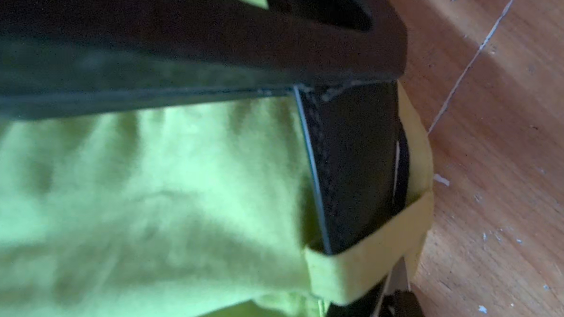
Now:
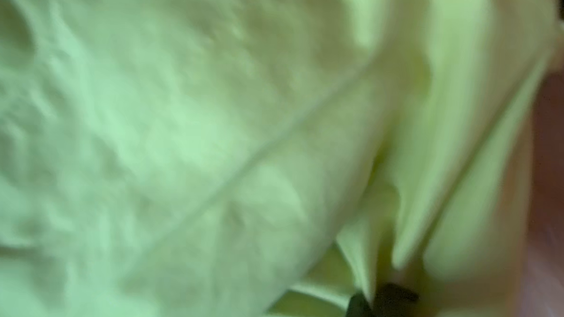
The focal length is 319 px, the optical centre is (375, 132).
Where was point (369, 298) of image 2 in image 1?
on the gripper
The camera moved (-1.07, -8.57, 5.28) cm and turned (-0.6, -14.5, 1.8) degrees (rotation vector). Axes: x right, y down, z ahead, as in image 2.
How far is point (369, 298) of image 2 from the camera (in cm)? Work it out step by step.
Same point in image 1: it moves with the camera, so can't triangulate
Depth by eye ≈ 9.1 cm
